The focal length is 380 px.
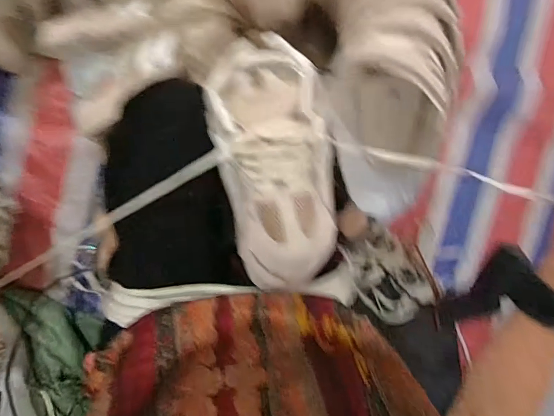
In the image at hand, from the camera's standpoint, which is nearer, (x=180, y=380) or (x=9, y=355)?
(x=180, y=380)

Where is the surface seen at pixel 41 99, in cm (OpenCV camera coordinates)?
(-41.4, -19.1, 68.6)

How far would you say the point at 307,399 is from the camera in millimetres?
304

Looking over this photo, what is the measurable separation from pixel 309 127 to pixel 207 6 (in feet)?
0.689

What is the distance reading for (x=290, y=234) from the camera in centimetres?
39.5

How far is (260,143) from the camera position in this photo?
1.281 feet

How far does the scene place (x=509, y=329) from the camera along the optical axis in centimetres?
37.9

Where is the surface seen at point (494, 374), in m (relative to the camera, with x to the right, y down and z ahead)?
(0.217, 0.166, 0.378)

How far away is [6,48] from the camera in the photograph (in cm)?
63.3

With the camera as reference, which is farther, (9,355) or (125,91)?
(9,355)

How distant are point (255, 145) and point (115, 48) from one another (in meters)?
0.230

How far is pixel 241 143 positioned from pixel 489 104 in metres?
0.603

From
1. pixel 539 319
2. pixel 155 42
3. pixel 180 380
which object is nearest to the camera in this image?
pixel 180 380

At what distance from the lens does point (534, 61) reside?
2.484 feet

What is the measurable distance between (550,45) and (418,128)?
1.779ft

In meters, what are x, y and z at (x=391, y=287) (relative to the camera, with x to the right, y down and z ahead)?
(0.234, 0.162, 0.782)

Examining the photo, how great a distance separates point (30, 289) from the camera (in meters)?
0.693

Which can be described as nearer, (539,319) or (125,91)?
(539,319)

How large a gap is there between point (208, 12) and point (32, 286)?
0.561 meters

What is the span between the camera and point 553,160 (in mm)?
795

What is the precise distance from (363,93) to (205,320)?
1.161 ft

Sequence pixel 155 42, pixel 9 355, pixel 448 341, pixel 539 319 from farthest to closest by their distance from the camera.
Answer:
pixel 448 341 > pixel 9 355 > pixel 155 42 > pixel 539 319

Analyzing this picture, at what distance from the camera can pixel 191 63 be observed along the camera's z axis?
48.4 cm
